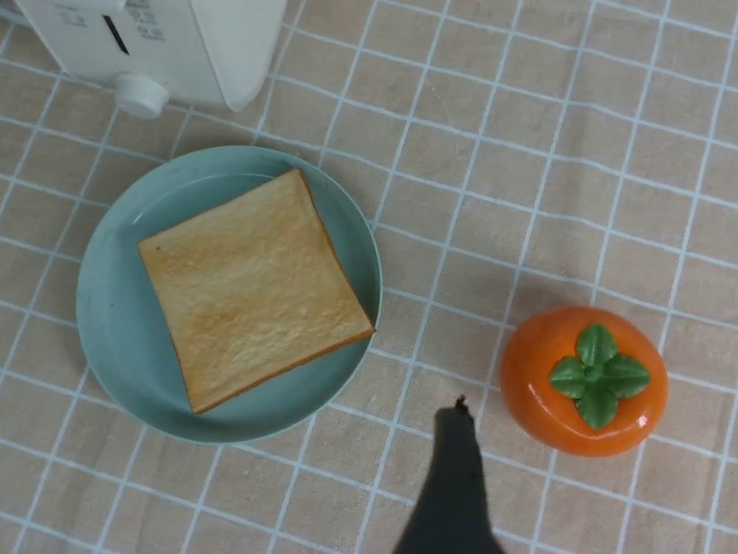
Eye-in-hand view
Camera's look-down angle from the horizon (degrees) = 76
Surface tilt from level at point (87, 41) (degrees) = 89
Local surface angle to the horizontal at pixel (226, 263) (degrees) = 4
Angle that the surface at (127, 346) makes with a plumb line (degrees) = 76
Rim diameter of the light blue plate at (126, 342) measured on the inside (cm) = 17.2
